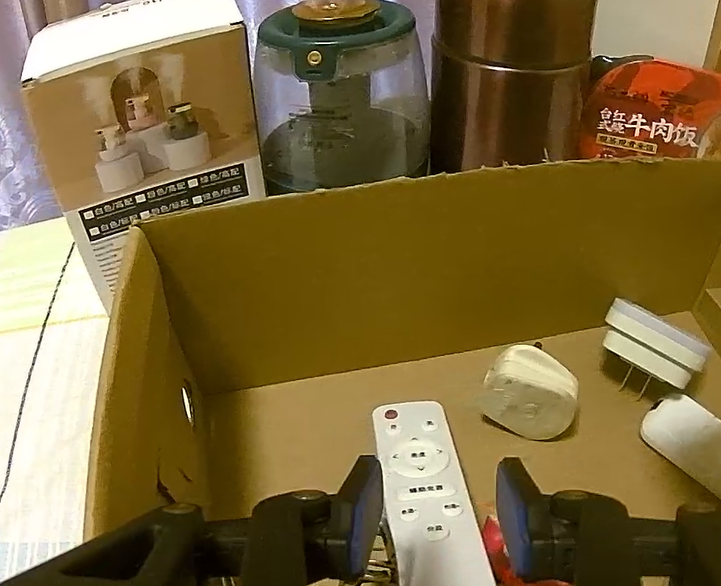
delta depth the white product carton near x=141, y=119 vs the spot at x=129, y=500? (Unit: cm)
13.4
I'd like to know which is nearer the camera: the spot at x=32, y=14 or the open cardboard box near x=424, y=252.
open cardboard box near x=424, y=252
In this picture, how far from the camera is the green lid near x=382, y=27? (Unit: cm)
33.7
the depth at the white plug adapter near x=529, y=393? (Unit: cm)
28.0
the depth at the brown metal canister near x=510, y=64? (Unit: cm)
34.1
